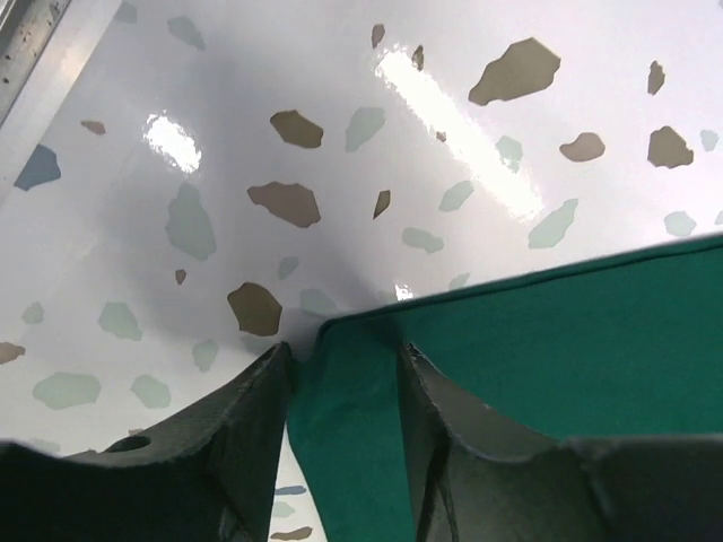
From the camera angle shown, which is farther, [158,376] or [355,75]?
[158,376]

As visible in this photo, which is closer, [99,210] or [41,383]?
[99,210]

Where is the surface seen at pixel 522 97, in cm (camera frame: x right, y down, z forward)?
(4.2, -4.8, 11.9)

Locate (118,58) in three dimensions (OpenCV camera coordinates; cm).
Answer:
(-5.8, -5.0, 10.0)

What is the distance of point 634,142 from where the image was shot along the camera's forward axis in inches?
5.13

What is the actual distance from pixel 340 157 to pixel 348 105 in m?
0.01

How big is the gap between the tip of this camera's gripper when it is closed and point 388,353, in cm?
1.6

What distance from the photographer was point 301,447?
17.4cm

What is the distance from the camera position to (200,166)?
11.6cm

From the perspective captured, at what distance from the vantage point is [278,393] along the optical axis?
0.12 metres

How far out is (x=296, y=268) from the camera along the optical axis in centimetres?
13.6

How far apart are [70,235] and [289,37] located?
3.11 inches

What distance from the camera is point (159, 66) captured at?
0.10 metres

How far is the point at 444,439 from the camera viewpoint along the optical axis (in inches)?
2.89

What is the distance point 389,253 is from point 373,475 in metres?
0.10

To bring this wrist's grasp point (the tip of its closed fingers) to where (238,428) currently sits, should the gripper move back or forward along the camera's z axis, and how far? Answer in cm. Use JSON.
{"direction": "back", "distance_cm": 6.7}

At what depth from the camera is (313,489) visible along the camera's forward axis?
189 mm

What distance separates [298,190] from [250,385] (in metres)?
0.05

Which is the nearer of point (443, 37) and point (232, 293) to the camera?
point (443, 37)

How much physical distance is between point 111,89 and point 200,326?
0.07 meters

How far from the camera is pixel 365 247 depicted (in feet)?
0.45

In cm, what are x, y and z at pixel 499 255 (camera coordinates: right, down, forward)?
(4.3, -0.6, 14.4)

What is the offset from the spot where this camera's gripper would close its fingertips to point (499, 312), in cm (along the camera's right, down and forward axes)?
(5.3, -1.2, 0.3)

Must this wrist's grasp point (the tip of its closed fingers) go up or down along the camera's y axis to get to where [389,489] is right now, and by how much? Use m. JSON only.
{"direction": "down", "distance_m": 0.071}

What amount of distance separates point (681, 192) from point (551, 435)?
11.0 cm
